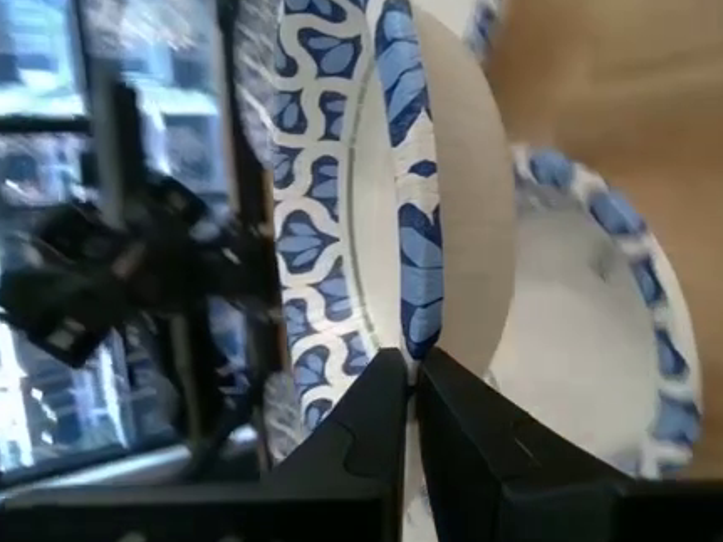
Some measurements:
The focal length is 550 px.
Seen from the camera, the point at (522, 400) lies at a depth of 31.8 centimetres.
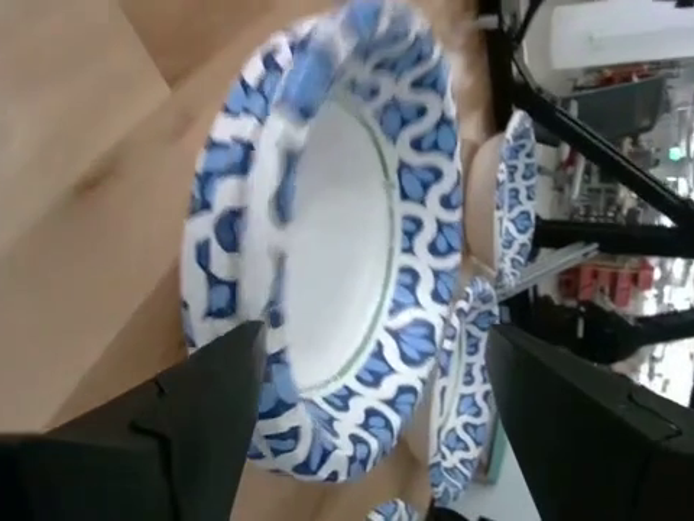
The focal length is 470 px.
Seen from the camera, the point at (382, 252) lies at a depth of 26.3 centimetres.
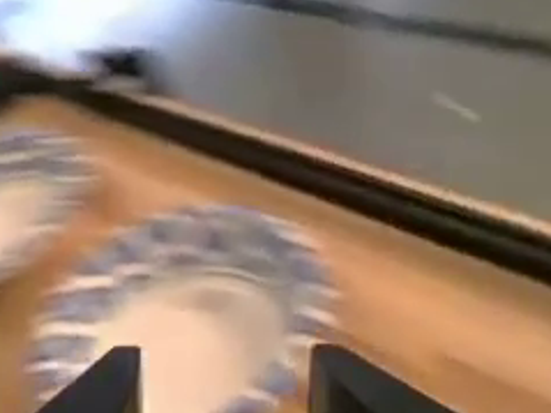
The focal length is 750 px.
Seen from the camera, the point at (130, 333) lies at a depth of 48.8 centimetres.
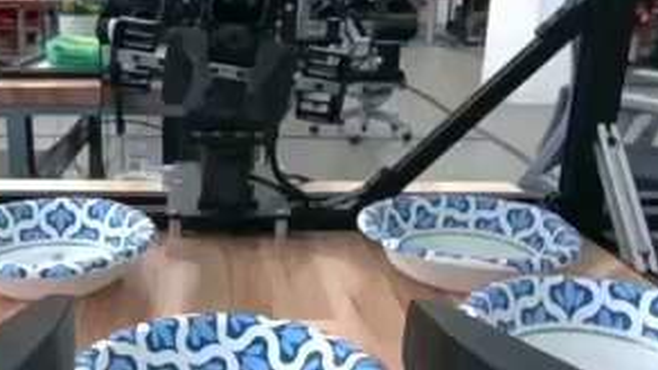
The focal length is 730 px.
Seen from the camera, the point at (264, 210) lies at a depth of 75.7 centimetres.
